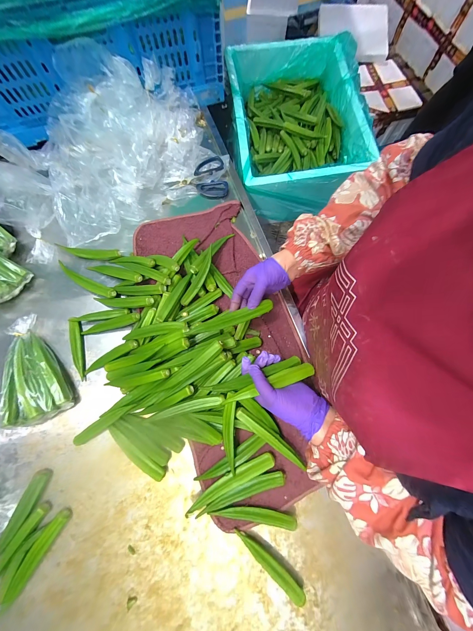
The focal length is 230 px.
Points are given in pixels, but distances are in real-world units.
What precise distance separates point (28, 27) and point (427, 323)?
0.784 meters

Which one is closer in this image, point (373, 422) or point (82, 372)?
point (373, 422)

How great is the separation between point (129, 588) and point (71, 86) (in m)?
0.949

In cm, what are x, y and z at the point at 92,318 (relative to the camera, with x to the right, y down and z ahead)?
(-30.5, 0.7, 48.3)

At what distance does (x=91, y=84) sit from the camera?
492mm

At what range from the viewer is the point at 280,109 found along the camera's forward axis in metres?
0.749

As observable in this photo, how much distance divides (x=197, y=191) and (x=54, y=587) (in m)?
0.819

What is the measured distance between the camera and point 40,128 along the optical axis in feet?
1.861

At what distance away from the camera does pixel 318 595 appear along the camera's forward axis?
0.372m

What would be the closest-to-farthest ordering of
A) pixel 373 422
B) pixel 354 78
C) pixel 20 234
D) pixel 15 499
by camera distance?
pixel 373 422
pixel 15 499
pixel 20 234
pixel 354 78

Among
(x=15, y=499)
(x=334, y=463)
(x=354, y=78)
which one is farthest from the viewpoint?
(x=354, y=78)

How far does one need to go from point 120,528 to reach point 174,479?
120 mm

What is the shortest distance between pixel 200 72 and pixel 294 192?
0.370 metres

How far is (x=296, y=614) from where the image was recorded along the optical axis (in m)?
0.363

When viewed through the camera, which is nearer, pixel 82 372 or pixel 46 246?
pixel 82 372

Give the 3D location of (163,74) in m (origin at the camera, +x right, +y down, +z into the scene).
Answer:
(-0.170, -0.563, 0.534)

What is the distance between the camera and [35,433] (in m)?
0.441

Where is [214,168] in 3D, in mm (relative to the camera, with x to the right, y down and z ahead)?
(-58, -383, 593)

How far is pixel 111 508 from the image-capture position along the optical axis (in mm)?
411

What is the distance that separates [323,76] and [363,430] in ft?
3.362

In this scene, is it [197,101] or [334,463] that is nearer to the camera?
[334,463]

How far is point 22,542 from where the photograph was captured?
0.384 m

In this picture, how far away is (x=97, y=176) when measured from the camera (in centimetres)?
52.7
